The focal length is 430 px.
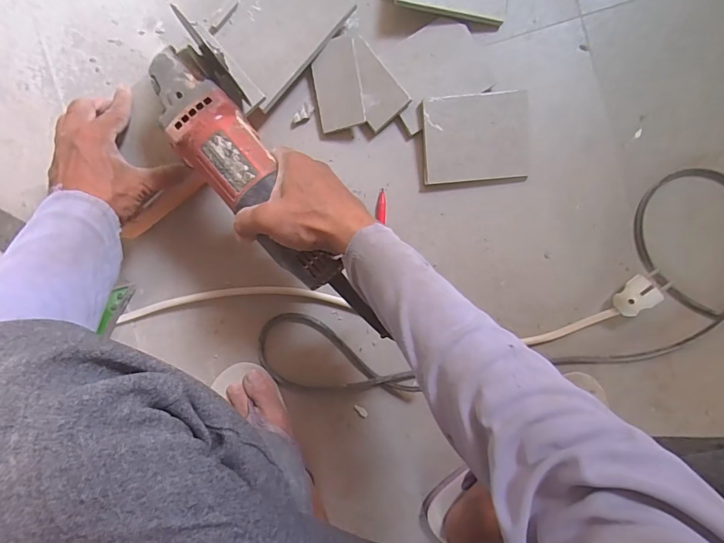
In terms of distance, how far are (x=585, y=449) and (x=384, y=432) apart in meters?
0.314

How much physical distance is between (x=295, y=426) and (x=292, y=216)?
29.0 cm

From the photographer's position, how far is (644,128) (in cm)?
47.1

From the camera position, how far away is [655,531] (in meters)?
0.200

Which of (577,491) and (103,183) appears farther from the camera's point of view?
(103,183)

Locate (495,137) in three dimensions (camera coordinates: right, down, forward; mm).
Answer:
(147, -147, 472)

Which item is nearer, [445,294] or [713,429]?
[445,294]

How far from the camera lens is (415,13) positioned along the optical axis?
472 mm

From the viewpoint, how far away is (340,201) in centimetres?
33.6

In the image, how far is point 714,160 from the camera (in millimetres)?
468

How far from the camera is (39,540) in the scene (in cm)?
13.7

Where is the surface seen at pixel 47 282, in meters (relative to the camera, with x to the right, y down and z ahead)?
(-0.229, 0.008, 0.313)

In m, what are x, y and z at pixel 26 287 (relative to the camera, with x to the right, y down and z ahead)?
(-0.234, 0.011, 0.299)

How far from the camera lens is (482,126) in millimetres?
470

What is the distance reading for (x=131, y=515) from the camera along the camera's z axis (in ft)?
0.524

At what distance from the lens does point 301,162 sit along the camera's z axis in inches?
14.10

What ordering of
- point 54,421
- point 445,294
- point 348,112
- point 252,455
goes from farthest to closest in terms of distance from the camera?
point 348,112, point 445,294, point 252,455, point 54,421

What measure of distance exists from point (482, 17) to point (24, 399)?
510 millimetres

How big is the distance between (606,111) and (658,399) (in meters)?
0.330

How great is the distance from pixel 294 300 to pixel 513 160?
29.6 centimetres

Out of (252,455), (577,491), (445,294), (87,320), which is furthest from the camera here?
(87,320)

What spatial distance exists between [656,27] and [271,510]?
58.7 centimetres

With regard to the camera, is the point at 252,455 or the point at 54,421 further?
the point at 252,455
